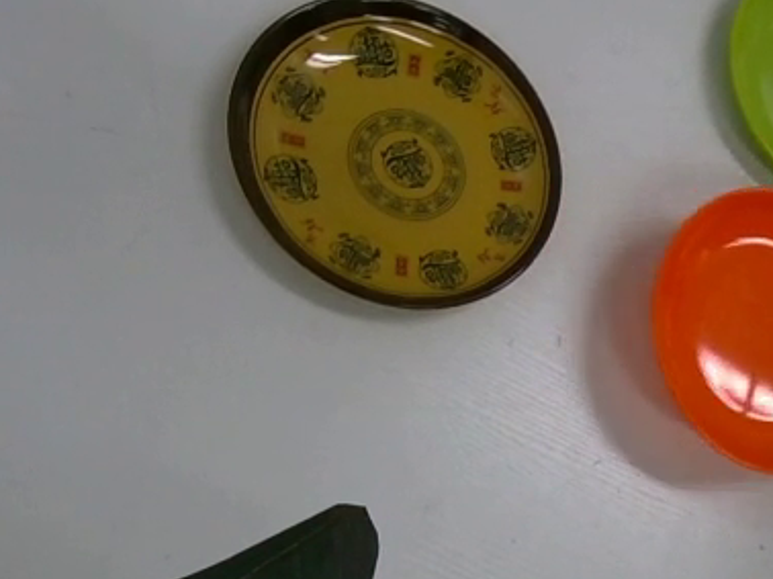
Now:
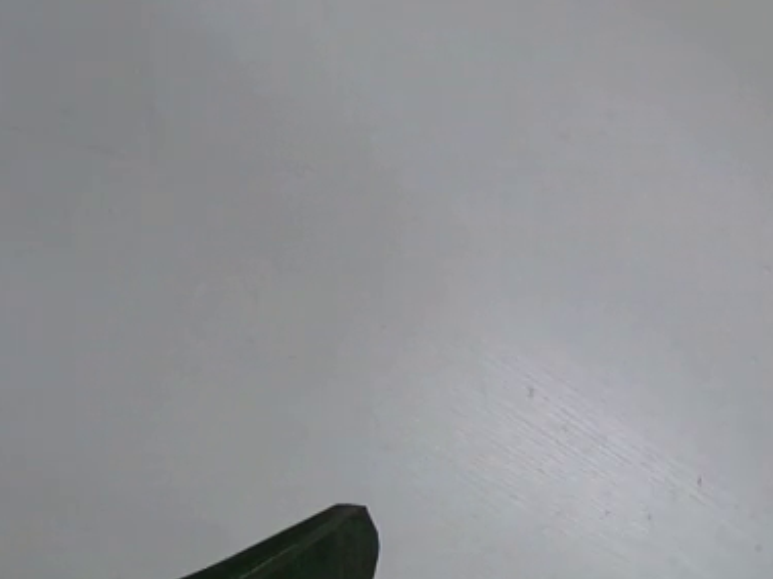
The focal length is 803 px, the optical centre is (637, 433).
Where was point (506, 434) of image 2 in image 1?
[536, 385]
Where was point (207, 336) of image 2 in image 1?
[228, 309]
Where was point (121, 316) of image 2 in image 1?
[142, 295]
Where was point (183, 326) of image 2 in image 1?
[203, 301]
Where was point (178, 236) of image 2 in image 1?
[189, 210]
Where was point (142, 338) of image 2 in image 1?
[164, 316]
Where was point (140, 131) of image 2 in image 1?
[140, 108]
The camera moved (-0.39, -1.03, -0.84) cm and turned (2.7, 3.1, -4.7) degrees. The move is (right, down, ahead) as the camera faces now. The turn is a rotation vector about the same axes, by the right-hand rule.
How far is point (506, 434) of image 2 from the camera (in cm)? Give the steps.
In image 1: (536, 385)
Lens distortion: small
Without the rotation = (536, 385) rotated by (-2.7, -3.1, 4.7) degrees = (495, 413)
Parallax in y = 413 − 434 = -21 px
Pixels from centre = 413 − 433 = -20 px
Depth = (focal length × move down − pixels from centre × move ahead) ÷ parallax = (803 × (-1.03) − (-20) × (-0.84)) ÷ (-21) = (-827.09 − 16.8) ÷ (-21) = -843.89 ÷ (-21) = 40.2 cm
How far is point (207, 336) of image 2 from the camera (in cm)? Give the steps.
In image 1: (228, 309)
Lens distortion: small
Without the rotation = (228, 309) rotated by (-2.7, -3.1, 4.7) degrees = (185, 309)
Parallax in y = 309 − 336 = -27 px
Pixels from centre = 309 − 433 = -124 px
Depth = (focal length × move down − pixels from centre × move ahead) ÷ parallax = (803 × (-1.03) − (-124) × (-0.84)) ÷ (-27) = (-827.09 − 104.16) ÷ (-27) = -931.25 ÷ (-27) = 34.5 cm
